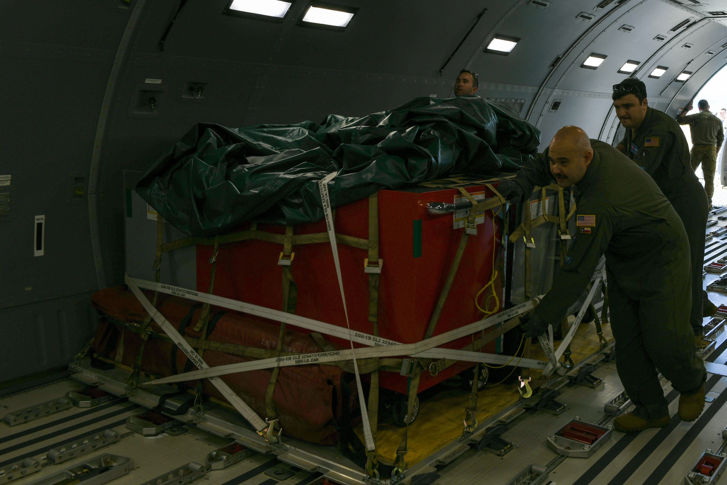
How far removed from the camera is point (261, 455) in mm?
3590

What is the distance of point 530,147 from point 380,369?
1.92 meters

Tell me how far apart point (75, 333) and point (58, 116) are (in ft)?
5.37

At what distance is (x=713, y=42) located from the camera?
12.1 m

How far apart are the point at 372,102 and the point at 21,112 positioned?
330 cm

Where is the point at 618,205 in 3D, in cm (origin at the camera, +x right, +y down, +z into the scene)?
(137, -20, 338)

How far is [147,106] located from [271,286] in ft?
5.83

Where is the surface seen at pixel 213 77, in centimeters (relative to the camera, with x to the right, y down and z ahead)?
(-114, -125, 474)

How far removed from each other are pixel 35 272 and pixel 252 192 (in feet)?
6.36

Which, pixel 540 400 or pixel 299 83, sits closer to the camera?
pixel 540 400

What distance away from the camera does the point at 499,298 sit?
3975 millimetres

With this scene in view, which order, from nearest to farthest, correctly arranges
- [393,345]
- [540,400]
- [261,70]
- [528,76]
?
[393,345], [540,400], [261,70], [528,76]

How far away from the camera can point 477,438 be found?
3535 millimetres

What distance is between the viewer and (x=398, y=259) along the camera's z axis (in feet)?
10.6

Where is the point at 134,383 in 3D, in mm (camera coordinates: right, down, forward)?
(-1559, 961, 4262)

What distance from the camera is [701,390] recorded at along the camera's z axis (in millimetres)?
3846

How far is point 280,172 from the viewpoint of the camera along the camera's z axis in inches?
144

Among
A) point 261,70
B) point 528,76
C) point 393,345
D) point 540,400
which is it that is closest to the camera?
point 393,345

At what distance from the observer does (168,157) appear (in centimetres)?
405

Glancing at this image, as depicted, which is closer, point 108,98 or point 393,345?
point 393,345

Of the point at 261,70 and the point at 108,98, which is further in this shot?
the point at 261,70

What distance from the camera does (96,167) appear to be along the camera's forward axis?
14.9ft

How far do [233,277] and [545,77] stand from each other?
6.19 metres
